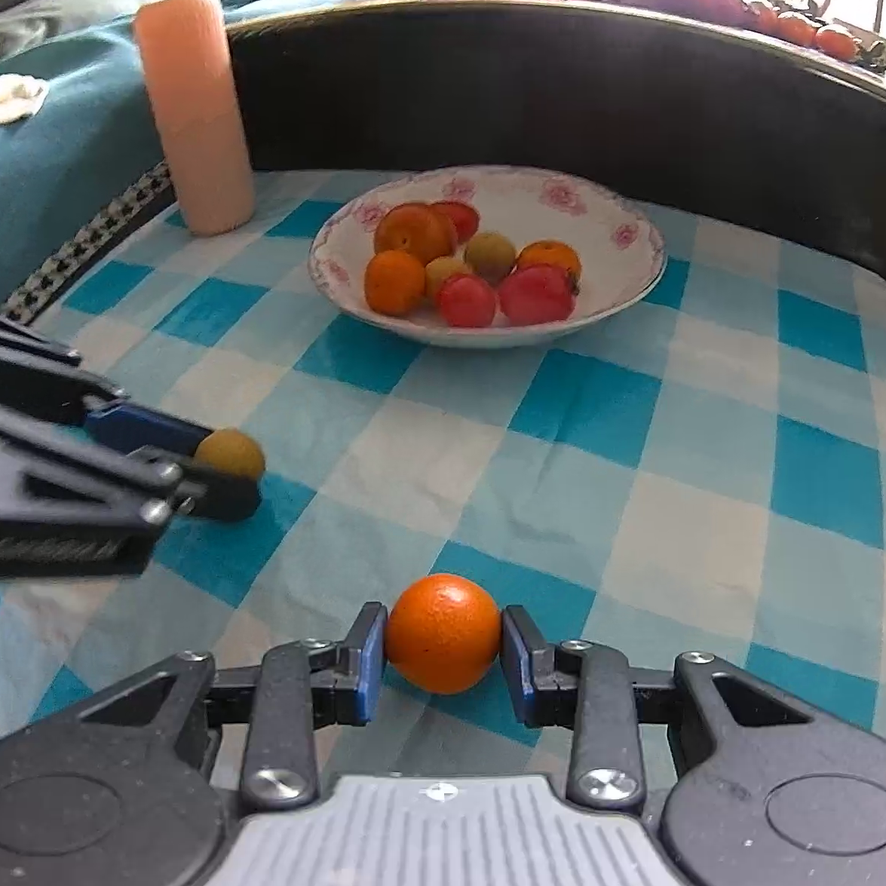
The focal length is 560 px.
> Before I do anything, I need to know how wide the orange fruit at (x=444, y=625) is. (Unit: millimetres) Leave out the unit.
28
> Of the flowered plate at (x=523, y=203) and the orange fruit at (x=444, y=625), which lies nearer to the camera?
orange fruit
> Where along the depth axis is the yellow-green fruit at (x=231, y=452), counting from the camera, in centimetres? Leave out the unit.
18.8
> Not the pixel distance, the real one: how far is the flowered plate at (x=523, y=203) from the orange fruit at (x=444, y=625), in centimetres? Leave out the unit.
28.9
